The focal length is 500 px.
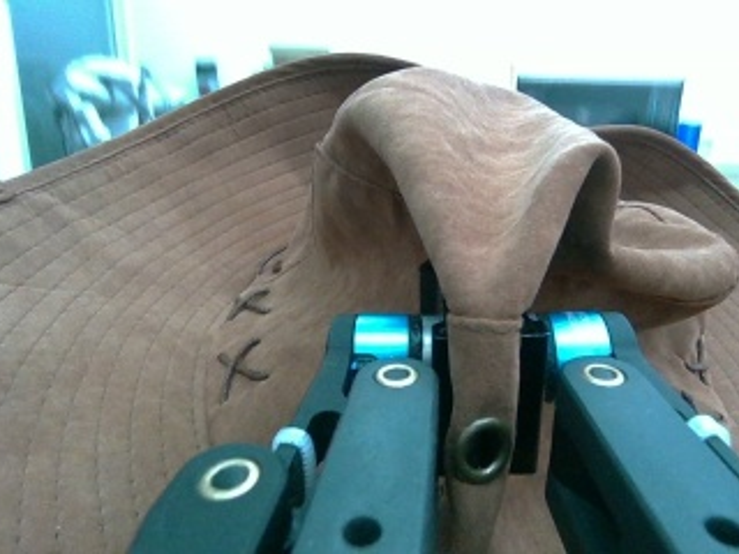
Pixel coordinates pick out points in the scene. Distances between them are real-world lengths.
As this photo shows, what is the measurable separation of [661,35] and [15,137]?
310.8 centimetres

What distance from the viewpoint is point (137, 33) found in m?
3.437

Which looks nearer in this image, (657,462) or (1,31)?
(657,462)

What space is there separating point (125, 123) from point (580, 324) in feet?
10.274

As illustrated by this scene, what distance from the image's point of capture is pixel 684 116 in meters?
2.520

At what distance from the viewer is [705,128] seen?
2.485m

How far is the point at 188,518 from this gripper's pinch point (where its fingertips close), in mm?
72

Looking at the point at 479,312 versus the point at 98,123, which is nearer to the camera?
the point at 479,312

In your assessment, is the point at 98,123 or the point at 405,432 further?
the point at 98,123

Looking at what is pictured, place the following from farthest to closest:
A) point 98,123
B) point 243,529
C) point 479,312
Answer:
point 98,123, point 479,312, point 243,529

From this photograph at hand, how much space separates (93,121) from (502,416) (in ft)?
9.578

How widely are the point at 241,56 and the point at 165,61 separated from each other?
547mm

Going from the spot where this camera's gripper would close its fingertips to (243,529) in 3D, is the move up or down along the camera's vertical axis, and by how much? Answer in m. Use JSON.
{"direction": "down", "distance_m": 0.019}

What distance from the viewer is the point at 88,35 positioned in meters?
3.127

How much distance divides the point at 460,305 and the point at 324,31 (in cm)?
338.6

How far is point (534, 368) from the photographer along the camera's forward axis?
0.275 feet

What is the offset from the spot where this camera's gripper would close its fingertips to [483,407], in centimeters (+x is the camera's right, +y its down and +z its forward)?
(-0.1, 1.4, -3.3)

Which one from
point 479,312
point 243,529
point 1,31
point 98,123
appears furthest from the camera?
point 98,123

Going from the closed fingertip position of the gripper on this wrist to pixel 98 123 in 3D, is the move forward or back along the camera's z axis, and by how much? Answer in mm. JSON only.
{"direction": "forward", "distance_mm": 2452}

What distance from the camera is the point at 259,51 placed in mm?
3241

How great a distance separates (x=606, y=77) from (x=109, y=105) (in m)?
2.382

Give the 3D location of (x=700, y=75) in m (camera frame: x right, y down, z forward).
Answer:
(1.735, -1.062, 2.464)

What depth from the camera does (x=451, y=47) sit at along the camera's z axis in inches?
113.35

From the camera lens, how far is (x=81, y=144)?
8.423 ft

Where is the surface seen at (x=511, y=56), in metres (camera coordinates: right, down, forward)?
(0.808, -1.254, 2.780)

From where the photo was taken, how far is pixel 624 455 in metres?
0.056

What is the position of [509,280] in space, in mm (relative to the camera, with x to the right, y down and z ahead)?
(22, 1, 77)
